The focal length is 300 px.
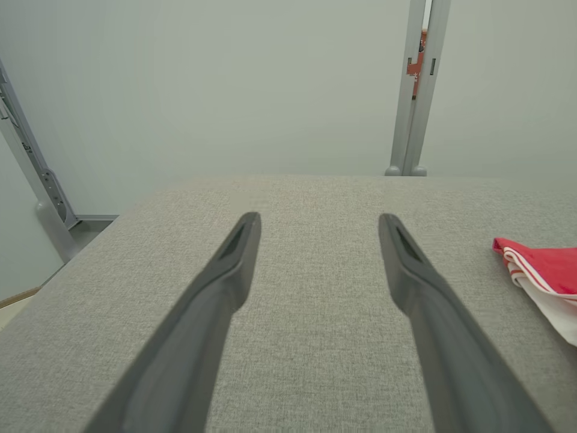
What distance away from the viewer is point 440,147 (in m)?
0.716

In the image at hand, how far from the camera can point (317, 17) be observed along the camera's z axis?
1.961ft

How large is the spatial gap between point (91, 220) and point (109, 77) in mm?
468

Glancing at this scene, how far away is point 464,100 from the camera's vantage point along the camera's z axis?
64.9 centimetres

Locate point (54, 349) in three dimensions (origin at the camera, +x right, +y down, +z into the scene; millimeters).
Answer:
(-178, 101, 231)

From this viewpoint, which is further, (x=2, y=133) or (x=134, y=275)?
(x=2, y=133)

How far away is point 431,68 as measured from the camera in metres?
0.625

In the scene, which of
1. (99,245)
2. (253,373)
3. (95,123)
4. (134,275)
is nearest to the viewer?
(253,373)

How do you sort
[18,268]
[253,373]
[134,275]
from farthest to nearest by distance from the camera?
[18,268] → [134,275] → [253,373]

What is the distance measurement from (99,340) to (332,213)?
0.246 meters

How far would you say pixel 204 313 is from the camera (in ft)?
0.228

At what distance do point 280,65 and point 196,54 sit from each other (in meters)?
0.193

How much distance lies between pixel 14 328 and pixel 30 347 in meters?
0.043

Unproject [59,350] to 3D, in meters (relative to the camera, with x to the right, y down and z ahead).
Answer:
(-0.174, 0.102, 0.230)

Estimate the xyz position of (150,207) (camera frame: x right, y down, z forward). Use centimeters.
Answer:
(-18.7, -1.2, 41.2)

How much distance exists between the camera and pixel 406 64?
0.627m

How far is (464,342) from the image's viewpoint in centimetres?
5.9

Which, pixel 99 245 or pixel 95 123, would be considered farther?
pixel 95 123

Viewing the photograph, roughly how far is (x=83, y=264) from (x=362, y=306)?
0.293 m

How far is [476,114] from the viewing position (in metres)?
0.662

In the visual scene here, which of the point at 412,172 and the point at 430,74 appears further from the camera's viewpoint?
the point at 412,172

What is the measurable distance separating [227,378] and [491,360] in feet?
0.591

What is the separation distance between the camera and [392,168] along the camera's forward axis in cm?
76.2
